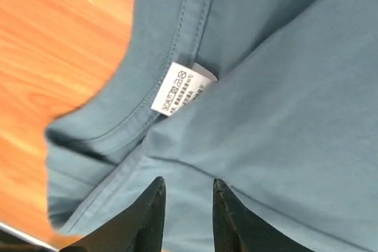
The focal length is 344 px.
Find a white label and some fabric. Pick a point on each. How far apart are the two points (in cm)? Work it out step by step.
White label: at (182, 88), depth ≈ 15.0 cm
Fabric: at (325, 103), depth ≈ 14.2 cm
Offset in the image plane ≈ 6.0 cm
Depth offset = 15.0 - 14.2 = 0.8 cm
Distance = √(offset in the image plane² + depth offset²) = √(6.0² + 0.8²) = 6.1 cm
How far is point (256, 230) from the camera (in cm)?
8.9
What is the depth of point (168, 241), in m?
0.24
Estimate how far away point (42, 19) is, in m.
0.15
